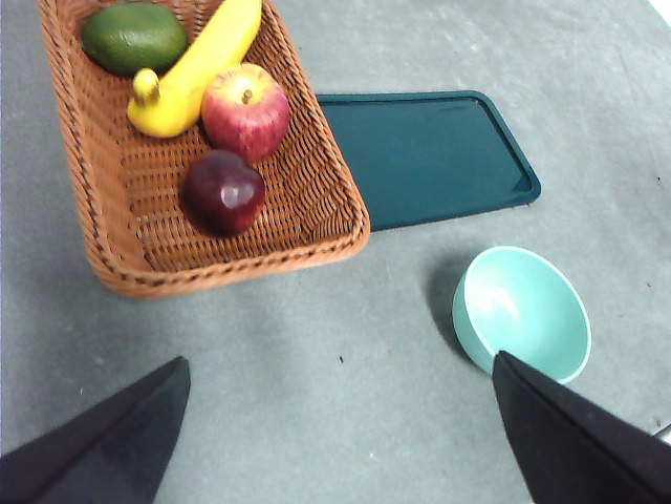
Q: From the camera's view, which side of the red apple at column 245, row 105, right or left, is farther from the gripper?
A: left
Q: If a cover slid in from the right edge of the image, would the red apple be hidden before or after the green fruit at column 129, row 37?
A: before
